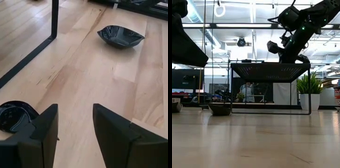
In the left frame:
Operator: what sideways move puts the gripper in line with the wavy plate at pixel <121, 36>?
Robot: right: 12.9 centimetres
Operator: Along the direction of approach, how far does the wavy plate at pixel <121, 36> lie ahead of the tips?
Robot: 28.4 centimetres
